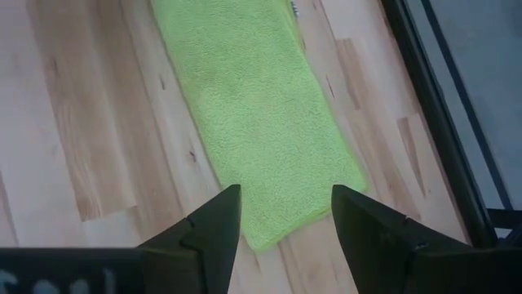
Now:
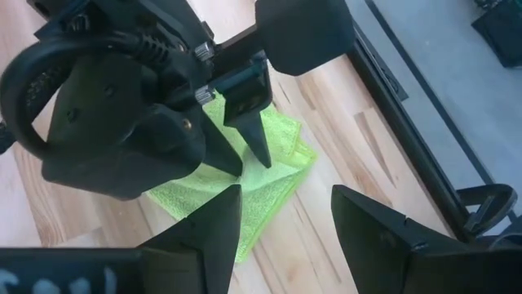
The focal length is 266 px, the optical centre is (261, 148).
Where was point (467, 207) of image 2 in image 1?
[496, 229]
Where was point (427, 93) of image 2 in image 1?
[459, 90]
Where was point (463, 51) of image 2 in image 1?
[508, 48]
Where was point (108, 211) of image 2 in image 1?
[144, 190]
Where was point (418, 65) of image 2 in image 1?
[455, 59]
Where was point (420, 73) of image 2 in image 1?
[455, 67]
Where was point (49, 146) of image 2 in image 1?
moved
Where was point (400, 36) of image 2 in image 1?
[443, 24]
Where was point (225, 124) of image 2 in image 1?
moved
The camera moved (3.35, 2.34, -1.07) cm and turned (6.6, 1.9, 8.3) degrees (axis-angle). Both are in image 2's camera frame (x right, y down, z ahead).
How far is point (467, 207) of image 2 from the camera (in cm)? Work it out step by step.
Same point in image 1: (496, 229)
Lens distortion: small
With the camera's turn undone = (496, 229) rotated by (-6.6, -1.9, -8.3) degrees = (500, 226)
Parallax in x = 500 - 467 = 33 px
Pixels from centre = 500 - 261 = 239 px
Depth = (focal length * move right - pixels from centre * move ahead) / parallax = (266 * 3.35 - 239 * (-1.07)) / 33 = (891.1 - (-255.73)) / 33 = 1146.83 / 33 = 34.8 cm
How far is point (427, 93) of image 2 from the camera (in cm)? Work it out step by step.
Same point in image 1: (459, 90)
Lens distortion: small
With the camera's turn undone = (459, 90) rotated by (-6.6, -1.9, -8.3) degrees = (434, 96)
Parallax in x = 434 - 427 = 7 px, too small to triangulate
Depth by eye ≈ 171.2 cm
